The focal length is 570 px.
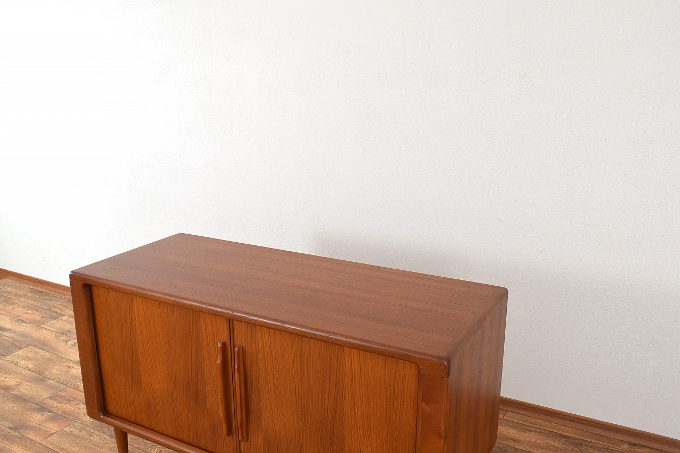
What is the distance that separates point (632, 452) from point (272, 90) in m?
1.85

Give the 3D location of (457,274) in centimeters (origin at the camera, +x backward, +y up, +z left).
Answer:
(-211, -18, -43)

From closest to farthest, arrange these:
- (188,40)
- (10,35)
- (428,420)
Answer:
(428,420) → (188,40) → (10,35)

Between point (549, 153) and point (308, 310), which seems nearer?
point (308, 310)

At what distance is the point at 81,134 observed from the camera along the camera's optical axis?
9.46 ft

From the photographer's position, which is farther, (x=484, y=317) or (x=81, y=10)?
(x=81, y=10)

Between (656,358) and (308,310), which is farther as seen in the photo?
(656,358)

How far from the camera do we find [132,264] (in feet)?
5.82

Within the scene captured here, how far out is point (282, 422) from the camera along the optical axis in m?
1.47

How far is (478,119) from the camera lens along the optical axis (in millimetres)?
1940

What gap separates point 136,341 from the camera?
1663 mm

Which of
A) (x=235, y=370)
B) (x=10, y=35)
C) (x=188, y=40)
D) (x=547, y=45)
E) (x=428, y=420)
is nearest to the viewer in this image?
(x=428, y=420)

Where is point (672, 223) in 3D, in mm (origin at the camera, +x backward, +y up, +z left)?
(-1743, 8, -1017)

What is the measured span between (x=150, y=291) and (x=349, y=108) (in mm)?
1030

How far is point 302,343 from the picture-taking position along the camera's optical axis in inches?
54.4

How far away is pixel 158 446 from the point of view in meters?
1.96

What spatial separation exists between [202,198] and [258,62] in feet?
2.29

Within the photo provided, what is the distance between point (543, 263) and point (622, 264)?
24cm

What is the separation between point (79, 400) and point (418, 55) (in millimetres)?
1821

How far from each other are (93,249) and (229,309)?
1908 mm

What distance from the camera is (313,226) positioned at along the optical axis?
7.77 ft

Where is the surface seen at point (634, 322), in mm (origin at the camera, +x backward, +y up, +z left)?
(-1864, -312, -961)

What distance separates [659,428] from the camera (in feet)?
6.27
